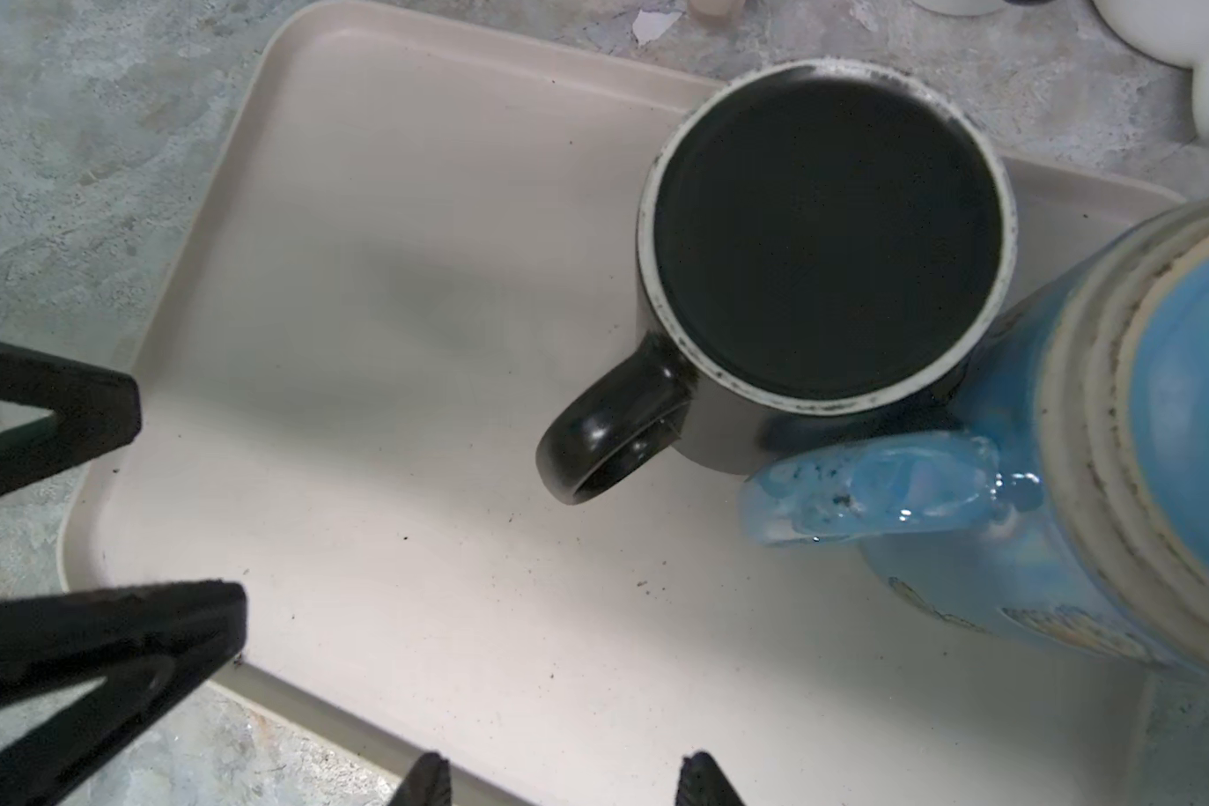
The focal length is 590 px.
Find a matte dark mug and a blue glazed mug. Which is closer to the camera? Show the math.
Matte dark mug: pixel (828, 218), depth ≈ 13.6 cm
Blue glazed mug: pixel (1145, 504), depth ≈ 9.9 cm
Depths: 9.9 < 13.6
Closer: blue glazed mug
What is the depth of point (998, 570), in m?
0.131
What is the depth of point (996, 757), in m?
0.195
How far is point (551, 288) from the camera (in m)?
0.240
